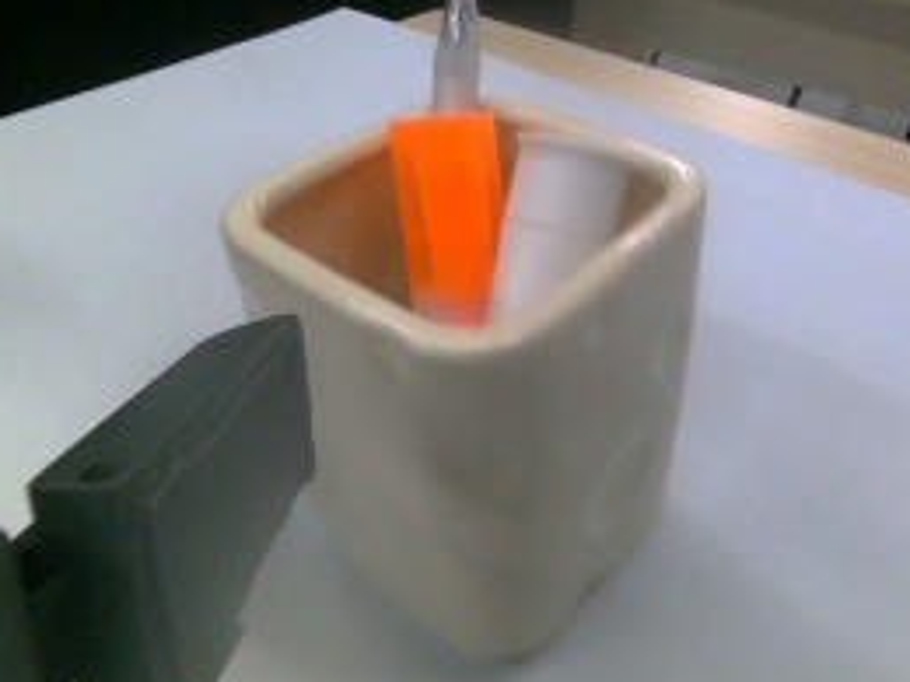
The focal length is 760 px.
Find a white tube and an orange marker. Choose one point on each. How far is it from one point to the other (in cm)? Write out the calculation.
White tube: pixel (558, 222), depth ≈ 17.3 cm
Orange marker: pixel (449, 211), depth ≈ 16.5 cm
Difference in the image plane ≈ 2.3 cm
Depth difference = 17.3 − 16.5 = 0.8 cm
Total distance = √(difference in the image plane² + depth difference²) = √(2.3² + 0.8²) = 2.4 cm
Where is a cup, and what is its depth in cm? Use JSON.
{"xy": [477, 389], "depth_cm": 12.4}
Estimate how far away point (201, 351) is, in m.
0.087
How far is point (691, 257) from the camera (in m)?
0.160
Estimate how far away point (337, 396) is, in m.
0.147
